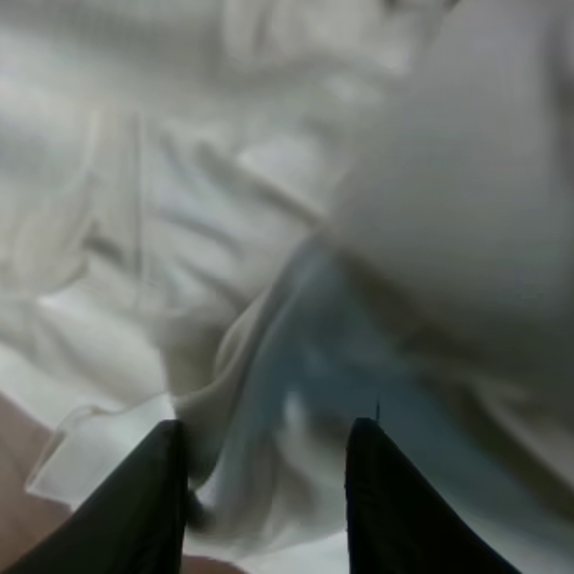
1. Estimate how far the white fabric seen at (x=150, y=171) sits to the left or right of the gripper tips. Use centimeters.
From here, 2.6 cm left.
2. Does the TCP fall short of the white fabric seen at (x=150, y=171) after 3 cm along its heading? Yes or no?
yes
3. up or down, gripper frame, gripper line to the white fabric seen at (x=150, y=171), how far
Use centimeters.
Jog 3.6 cm up.
